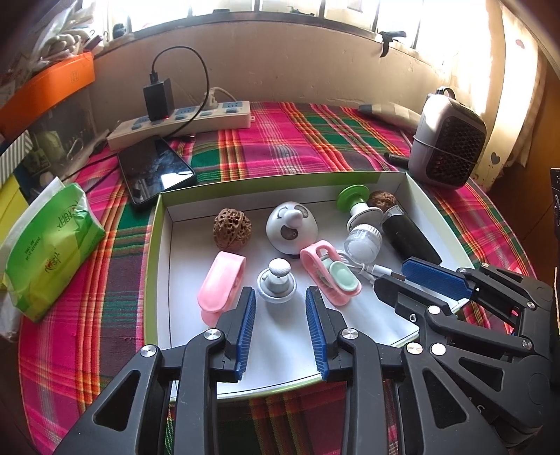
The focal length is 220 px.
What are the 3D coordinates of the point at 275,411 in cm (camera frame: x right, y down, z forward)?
(-0.2, 10.3, 9.8)

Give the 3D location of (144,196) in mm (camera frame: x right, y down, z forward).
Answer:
(-137, -43, 185)

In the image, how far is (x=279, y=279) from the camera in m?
0.13

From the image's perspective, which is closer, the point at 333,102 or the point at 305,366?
the point at 305,366

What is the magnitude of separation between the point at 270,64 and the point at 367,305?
1.571 feet

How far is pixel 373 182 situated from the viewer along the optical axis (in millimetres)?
197

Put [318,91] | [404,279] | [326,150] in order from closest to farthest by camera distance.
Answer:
[404,279] < [326,150] < [318,91]

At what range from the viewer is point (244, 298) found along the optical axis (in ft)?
0.34

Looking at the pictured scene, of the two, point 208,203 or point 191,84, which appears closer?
point 208,203

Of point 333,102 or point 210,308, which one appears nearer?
point 210,308

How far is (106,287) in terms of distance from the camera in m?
0.13

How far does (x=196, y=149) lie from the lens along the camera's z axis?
25.5cm

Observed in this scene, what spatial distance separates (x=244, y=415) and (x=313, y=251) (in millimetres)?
117

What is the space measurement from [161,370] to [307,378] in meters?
0.08

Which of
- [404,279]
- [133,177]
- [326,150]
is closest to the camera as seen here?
[404,279]

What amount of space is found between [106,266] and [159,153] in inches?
6.45

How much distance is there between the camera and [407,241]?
15.5cm

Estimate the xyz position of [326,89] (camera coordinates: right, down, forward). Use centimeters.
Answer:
(11.0, -35.5, 41.6)

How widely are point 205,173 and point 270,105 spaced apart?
258 millimetres

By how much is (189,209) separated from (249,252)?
64 millimetres

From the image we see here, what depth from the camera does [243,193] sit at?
172 mm

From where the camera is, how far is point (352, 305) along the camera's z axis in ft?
0.47

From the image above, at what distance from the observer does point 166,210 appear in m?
0.16
